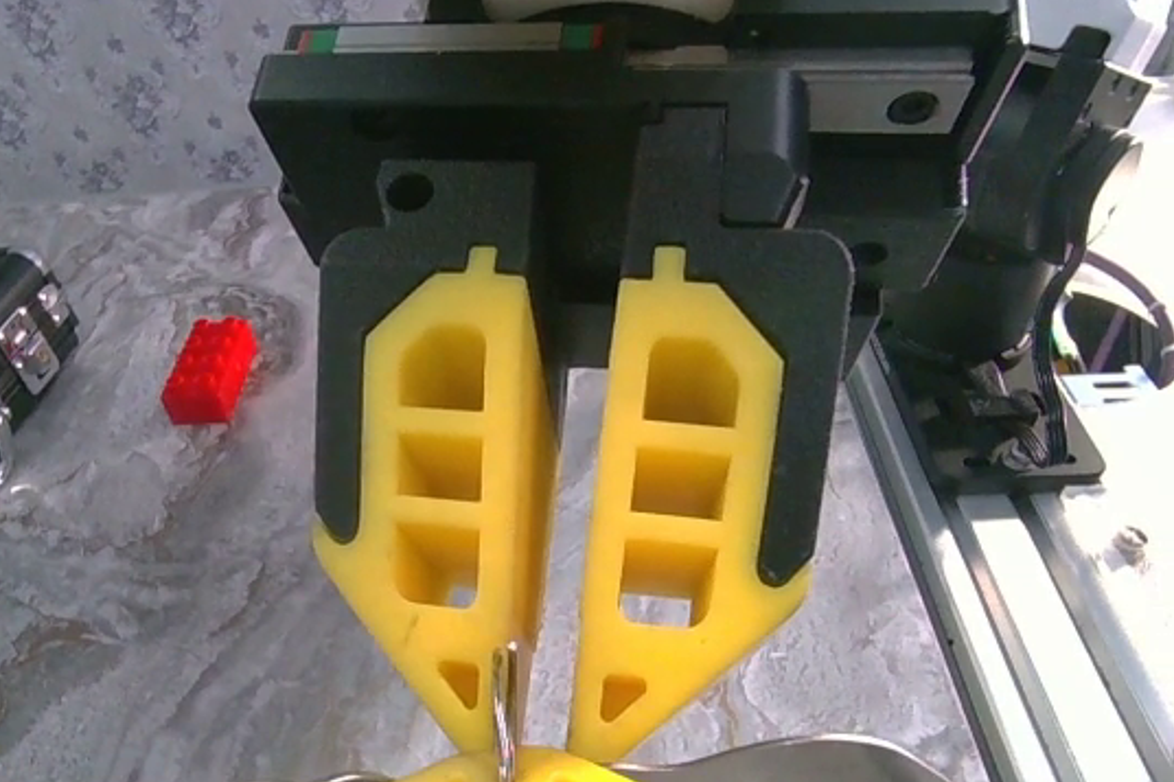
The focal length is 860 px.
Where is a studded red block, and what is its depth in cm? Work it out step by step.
Position in the image: (204, 384)
Edge pixels: (178, 359), (243, 385)
Span in the image = √((243 - 178)² + (385 - 359)²) = 70 px
Actual span ≈ 3.5 cm
Depth = focal length × actual span / span in the image = 860 × 3.5 / 70 = 43.0 cm
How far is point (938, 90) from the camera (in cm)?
10.6
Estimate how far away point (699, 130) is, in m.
0.100
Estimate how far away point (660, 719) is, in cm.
10.0
